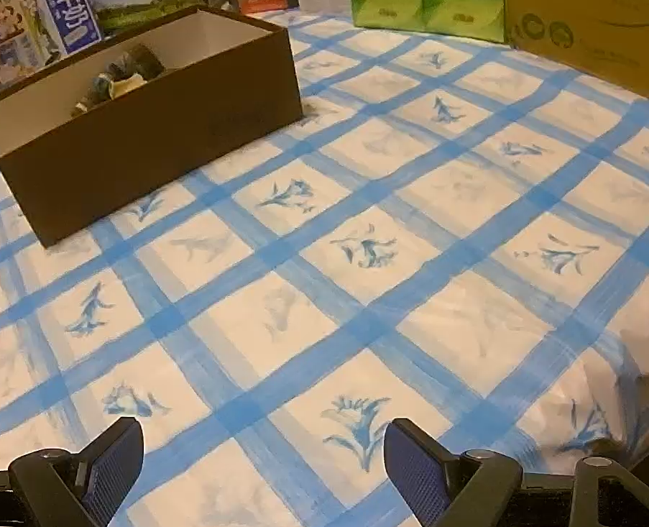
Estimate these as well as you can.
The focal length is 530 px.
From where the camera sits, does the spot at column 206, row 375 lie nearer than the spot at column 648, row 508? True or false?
false

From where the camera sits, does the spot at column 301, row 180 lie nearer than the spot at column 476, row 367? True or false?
false

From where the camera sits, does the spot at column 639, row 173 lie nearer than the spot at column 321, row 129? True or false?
true

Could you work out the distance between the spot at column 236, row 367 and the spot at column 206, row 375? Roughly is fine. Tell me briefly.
About 23 millimetres, straight-line.

